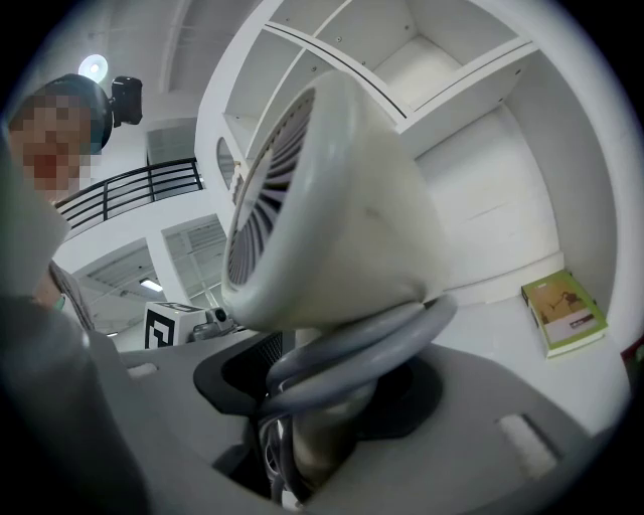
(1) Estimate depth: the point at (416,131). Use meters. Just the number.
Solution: 0.192
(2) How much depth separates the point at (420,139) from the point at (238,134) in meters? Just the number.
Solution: 0.246
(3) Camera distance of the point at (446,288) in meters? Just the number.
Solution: 0.422
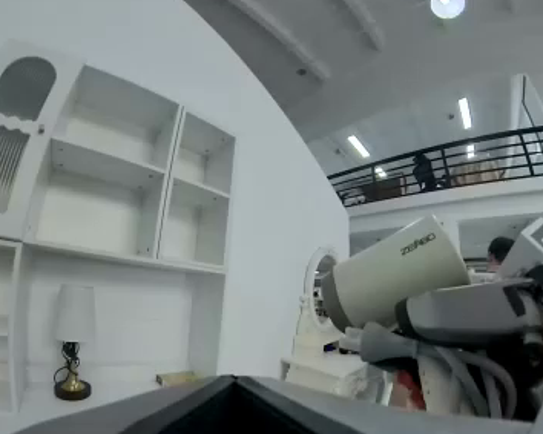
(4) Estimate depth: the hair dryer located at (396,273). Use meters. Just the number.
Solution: 0.167
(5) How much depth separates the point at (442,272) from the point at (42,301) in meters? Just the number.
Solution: 0.390
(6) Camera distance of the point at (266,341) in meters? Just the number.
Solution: 1.272
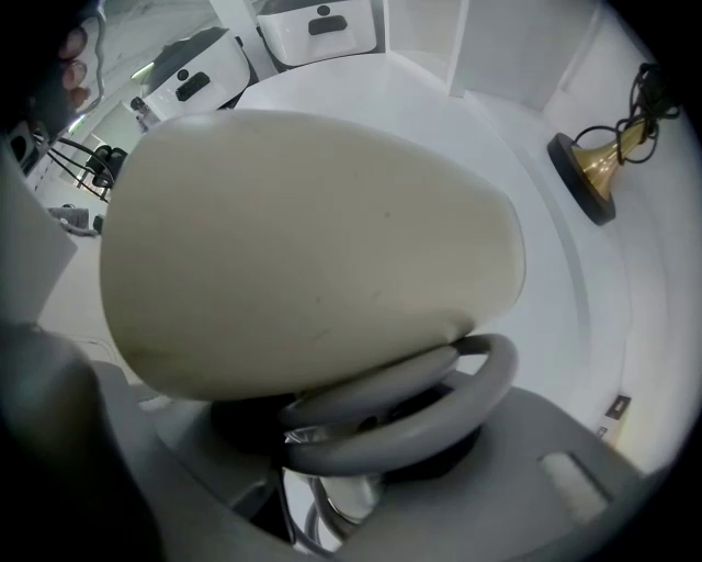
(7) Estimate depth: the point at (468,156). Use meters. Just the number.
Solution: 0.120
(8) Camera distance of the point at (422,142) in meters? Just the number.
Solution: 0.130
